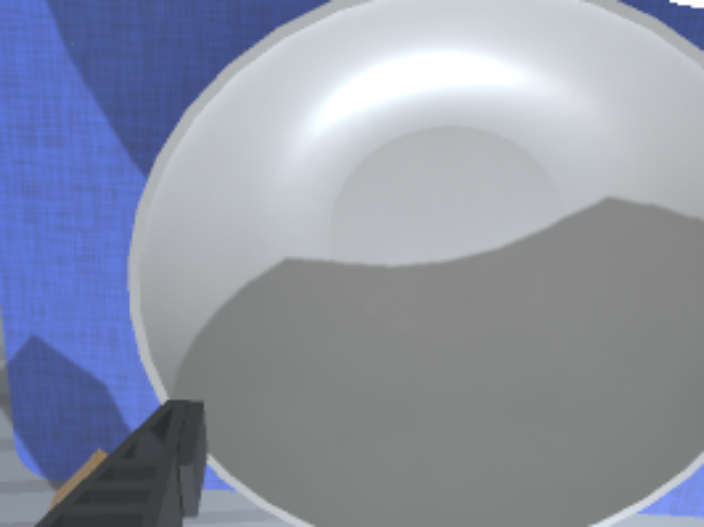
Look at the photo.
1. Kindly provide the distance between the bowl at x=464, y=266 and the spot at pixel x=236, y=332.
7.5 cm.
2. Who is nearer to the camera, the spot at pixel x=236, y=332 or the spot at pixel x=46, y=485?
The spot at pixel x=236, y=332.
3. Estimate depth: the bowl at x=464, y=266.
33.4 cm.
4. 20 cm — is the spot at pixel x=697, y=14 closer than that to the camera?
No.
